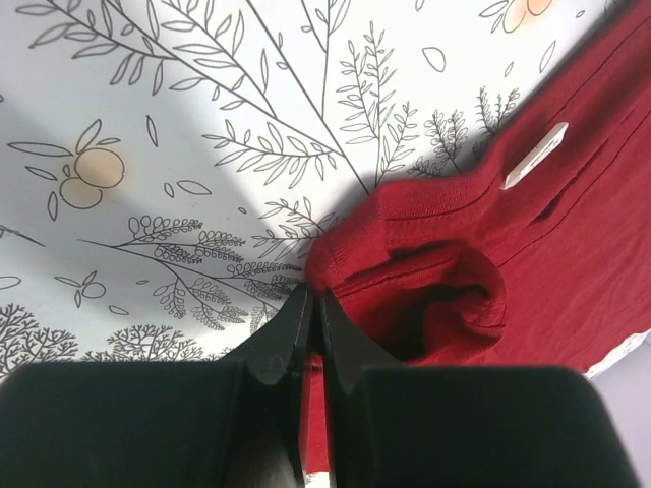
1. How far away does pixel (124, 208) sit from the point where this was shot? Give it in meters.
0.097
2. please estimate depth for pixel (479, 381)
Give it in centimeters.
3.3
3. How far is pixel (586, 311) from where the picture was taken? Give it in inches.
13.9
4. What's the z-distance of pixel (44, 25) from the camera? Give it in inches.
2.7
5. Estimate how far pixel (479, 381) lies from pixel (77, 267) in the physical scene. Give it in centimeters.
10.1
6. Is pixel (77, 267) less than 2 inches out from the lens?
No.
